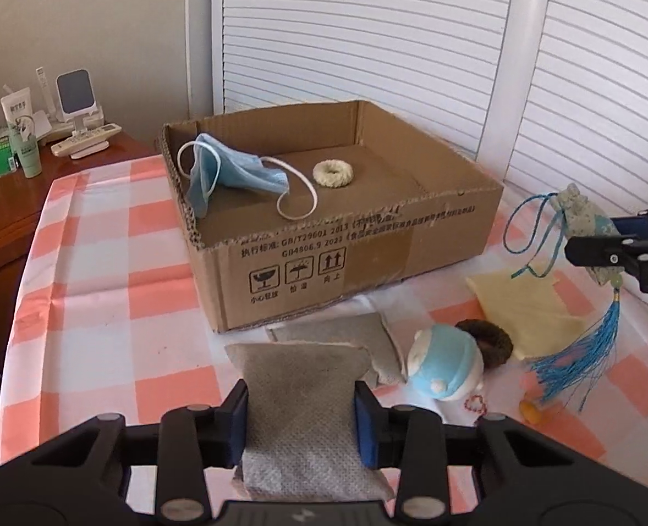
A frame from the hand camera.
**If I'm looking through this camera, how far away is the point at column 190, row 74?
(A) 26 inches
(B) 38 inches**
(B) 38 inches

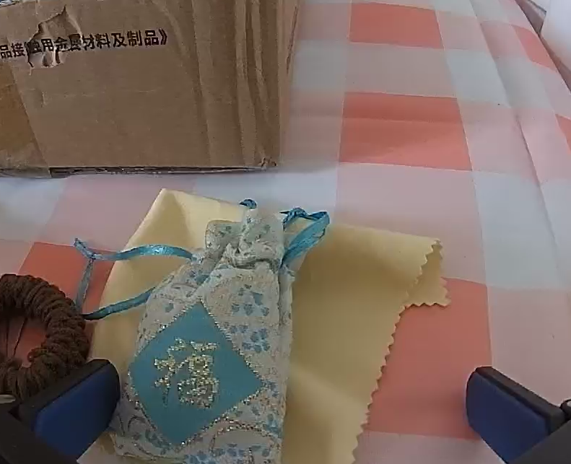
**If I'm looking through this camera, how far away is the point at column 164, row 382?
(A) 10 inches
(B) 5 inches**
(B) 5 inches

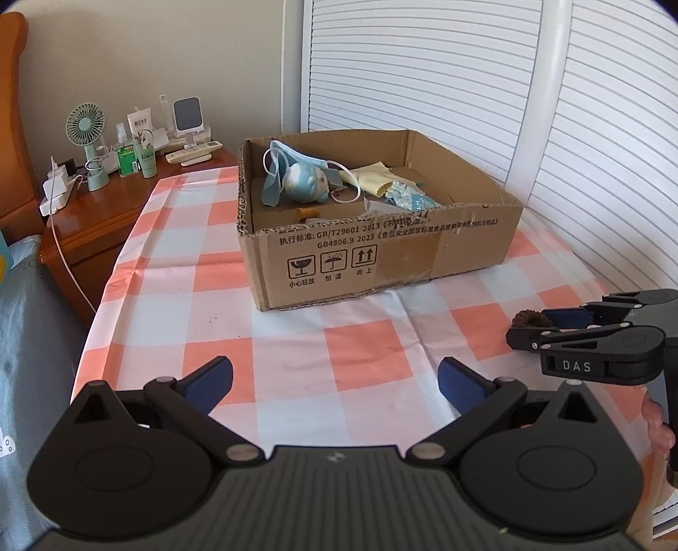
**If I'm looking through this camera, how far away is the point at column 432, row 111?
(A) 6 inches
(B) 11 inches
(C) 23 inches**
(C) 23 inches

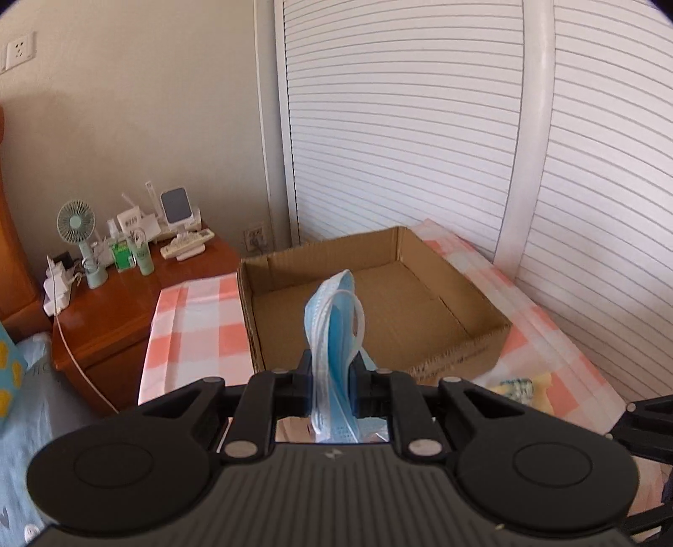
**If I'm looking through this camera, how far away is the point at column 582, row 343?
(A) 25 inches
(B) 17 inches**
(B) 17 inches

